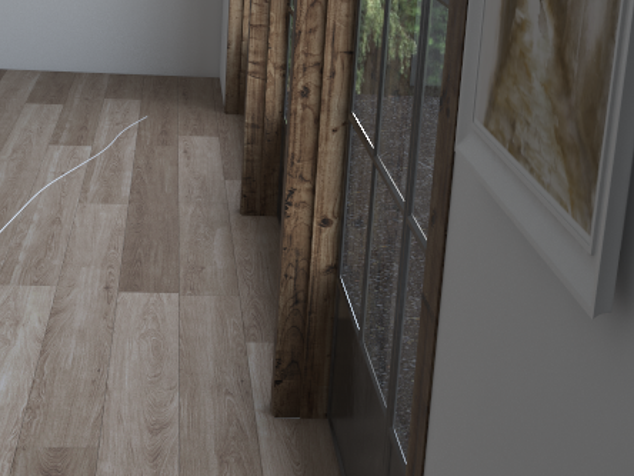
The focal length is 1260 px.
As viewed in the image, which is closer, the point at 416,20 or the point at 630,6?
the point at 630,6

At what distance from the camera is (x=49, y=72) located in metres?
7.48

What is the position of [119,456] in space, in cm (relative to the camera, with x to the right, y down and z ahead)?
(-49, 54, 315)

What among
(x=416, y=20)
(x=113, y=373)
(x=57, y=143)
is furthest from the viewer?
(x=57, y=143)

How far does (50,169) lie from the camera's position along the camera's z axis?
5.52 metres

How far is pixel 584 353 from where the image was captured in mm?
928

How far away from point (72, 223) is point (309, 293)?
1.80m

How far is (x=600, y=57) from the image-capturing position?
33.3 inches

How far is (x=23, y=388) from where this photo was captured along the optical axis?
348 cm

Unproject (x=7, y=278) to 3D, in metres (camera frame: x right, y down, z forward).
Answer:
(-1.04, 0.13, 4.26)

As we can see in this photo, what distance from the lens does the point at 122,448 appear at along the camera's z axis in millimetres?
3194

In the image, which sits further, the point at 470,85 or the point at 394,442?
the point at 394,442

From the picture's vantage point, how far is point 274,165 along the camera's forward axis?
501cm

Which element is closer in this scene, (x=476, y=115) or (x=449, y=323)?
(x=476, y=115)

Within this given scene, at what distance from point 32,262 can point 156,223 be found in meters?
0.63

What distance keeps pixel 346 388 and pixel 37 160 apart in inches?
116

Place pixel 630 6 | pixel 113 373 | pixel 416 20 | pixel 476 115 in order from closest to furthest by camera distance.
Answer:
pixel 630 6
pixel 476 115
pixel 416 20
pixel 113 373

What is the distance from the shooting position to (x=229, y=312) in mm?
4085

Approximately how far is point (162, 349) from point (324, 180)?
0.89 meters

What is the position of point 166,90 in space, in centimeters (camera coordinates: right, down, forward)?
(-86, -84, 719)

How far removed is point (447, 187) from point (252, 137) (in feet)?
12.0

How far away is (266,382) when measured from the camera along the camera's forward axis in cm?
361

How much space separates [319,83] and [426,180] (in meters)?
0.98
